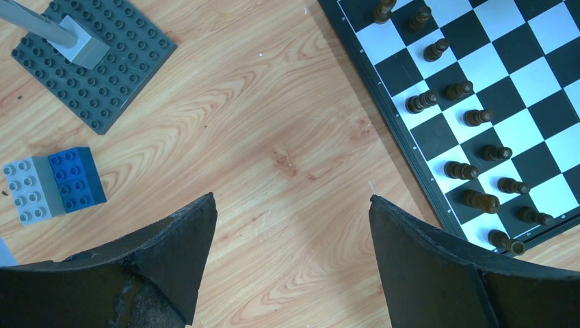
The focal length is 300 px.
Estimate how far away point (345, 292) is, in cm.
31.8
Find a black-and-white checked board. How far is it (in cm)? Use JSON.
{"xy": [512, 37], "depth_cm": 27.6}
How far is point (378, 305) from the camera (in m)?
0.316
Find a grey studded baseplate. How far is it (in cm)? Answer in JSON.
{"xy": [97, 91], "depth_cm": 31.1}
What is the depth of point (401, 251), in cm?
10.5
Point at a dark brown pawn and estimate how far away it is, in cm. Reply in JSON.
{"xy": [498, 238], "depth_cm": 27.6}
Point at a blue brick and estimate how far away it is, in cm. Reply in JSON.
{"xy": [73, 165], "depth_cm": 30.6}
